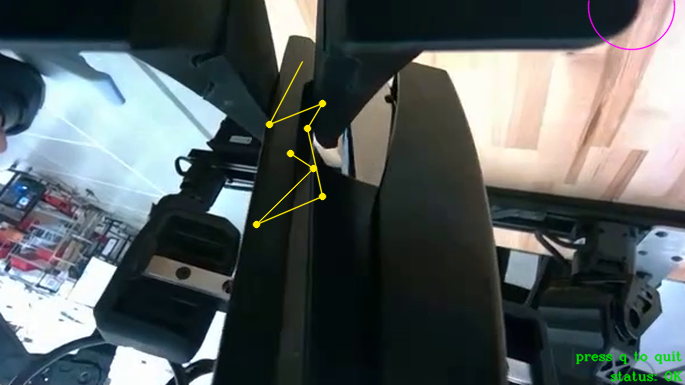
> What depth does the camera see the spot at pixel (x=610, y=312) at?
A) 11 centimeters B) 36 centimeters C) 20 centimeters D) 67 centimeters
B
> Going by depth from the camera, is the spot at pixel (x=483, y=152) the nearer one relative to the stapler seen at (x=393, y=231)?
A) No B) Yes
A
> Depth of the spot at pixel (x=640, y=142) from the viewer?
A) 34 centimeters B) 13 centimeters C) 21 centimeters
A
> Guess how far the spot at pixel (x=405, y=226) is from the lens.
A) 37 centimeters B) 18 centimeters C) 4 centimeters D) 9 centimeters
D
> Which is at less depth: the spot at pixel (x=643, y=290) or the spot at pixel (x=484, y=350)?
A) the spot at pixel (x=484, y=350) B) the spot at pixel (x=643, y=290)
A
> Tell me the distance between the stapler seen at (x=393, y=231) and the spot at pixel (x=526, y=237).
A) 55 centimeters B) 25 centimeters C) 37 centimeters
A
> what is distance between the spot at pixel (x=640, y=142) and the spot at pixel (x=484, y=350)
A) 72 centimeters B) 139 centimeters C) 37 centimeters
C
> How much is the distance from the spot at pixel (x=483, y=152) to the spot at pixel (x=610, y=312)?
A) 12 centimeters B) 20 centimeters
B
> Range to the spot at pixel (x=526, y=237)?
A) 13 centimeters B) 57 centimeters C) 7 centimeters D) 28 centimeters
B
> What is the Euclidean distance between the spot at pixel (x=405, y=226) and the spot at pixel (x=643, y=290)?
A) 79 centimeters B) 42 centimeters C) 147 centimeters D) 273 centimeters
B
